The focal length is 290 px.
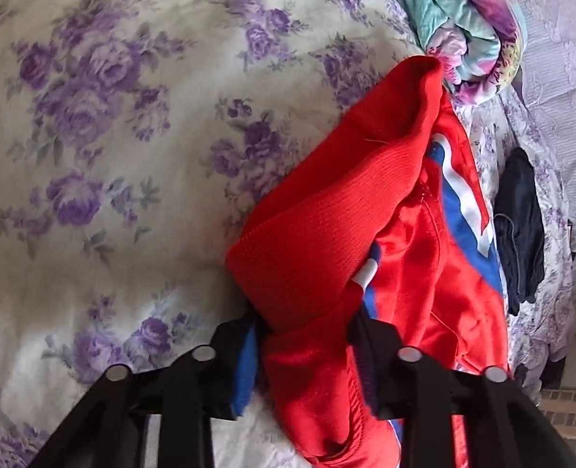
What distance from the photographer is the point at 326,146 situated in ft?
0.47

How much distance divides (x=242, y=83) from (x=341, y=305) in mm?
104

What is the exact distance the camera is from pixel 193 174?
0.349ft

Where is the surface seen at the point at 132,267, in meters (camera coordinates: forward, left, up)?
(0.092, 0.054, -0.012)

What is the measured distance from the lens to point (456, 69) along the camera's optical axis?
0.24 m

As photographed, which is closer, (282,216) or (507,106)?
(282,216)

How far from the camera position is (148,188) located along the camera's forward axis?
96mm

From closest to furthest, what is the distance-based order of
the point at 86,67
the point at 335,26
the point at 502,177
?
the point at 86,67
the point at 335,26
the point at 502,177

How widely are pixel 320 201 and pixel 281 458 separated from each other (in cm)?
13.3

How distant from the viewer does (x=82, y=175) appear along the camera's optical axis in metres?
0.08

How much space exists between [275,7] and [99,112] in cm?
11.1

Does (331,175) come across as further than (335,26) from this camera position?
No

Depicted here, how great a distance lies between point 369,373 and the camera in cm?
7.9

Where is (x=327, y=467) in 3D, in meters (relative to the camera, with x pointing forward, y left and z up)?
(0.117, -0.019, -0.124)

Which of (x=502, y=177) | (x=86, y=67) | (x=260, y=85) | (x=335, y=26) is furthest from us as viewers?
(x=502, y=177)

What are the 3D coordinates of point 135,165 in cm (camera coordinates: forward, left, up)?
(9.3, 5.5, 2.4)

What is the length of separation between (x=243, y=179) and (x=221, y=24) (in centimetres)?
7.8

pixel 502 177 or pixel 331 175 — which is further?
pixel 502 177

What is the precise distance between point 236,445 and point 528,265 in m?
0.60

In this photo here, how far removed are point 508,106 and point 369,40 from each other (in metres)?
0.49

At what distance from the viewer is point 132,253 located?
0.09 m

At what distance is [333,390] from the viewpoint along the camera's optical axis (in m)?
0.10

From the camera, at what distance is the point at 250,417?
112 mm
